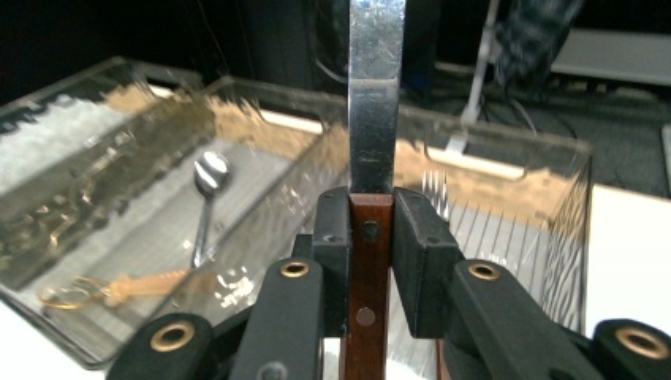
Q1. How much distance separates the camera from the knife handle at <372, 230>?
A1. 9.0 centimetres

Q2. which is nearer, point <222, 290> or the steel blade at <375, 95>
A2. the steel blade at <375, 95>

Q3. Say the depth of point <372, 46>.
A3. 8.3 centimetres

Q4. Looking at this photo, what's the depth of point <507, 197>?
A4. 29.4 centimetres

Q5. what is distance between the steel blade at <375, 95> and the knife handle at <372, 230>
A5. 3.5 centimetres

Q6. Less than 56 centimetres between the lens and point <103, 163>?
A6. yes

